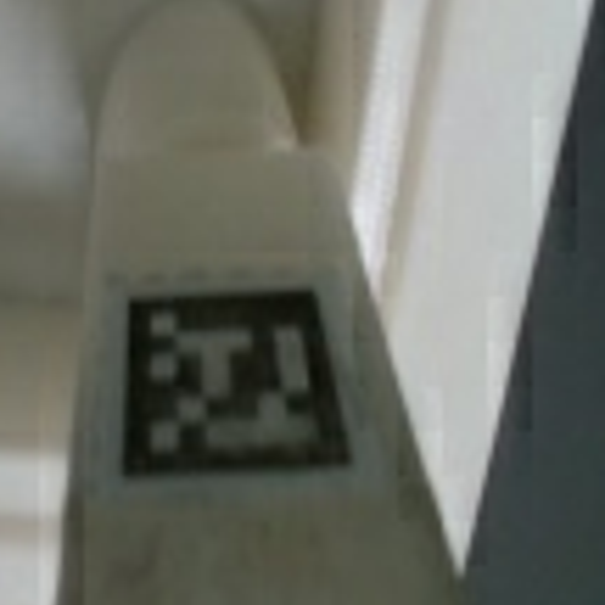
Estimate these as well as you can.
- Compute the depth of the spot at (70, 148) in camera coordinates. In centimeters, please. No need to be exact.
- 15 cm
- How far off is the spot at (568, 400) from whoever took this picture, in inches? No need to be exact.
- 7 in
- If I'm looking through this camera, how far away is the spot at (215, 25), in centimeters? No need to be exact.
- 14 cm
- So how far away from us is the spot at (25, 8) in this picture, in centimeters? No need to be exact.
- 14 cm
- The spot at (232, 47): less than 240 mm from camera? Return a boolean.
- true
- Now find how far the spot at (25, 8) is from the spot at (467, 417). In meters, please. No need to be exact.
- 0.08 m
